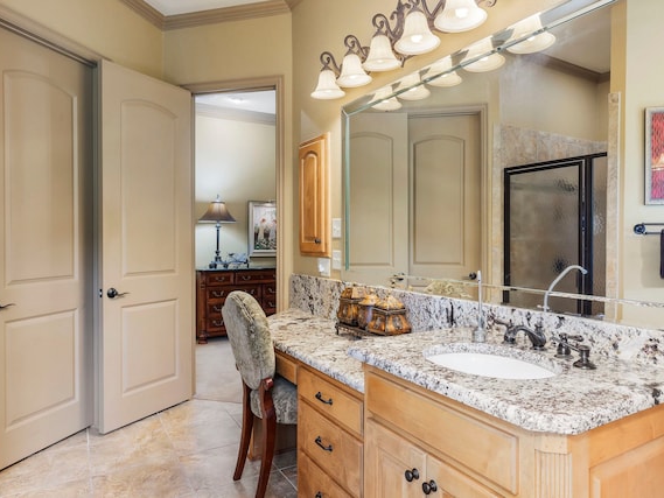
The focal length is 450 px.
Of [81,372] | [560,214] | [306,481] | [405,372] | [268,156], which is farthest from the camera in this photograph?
[268,156]

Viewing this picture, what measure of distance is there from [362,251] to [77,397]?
1.96 meters

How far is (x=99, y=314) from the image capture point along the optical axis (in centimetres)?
276

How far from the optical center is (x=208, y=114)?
547cm

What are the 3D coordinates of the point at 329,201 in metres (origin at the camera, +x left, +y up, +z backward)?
(0.01, 0.28, -2.60)

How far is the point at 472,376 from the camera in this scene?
1036 millimetres

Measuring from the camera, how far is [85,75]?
2.81m

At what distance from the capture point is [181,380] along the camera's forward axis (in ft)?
10.6

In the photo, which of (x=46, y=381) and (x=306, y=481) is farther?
(x=46, y=381)

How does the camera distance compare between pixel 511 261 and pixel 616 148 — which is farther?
pixel 511 261

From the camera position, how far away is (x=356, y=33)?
237 cm

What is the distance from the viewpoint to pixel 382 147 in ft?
7.26

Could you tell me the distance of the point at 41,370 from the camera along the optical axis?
255cm

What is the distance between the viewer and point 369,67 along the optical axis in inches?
83.6

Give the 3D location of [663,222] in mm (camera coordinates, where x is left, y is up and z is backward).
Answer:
(-849, 69, -1114)

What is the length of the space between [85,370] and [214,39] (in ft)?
7.78

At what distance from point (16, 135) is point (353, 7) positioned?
6.22 feet

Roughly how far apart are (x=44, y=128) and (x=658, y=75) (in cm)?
283

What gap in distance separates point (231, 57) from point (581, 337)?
2858 mm

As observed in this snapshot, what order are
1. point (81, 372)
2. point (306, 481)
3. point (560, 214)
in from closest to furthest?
point (560, 214), point (306, 481), point (81, 372)

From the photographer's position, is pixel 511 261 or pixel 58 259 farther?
pixel 58 259

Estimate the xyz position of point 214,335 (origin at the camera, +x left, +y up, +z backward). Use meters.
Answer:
(1.32, -0.97, -5.05)

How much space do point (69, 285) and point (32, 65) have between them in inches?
48.3
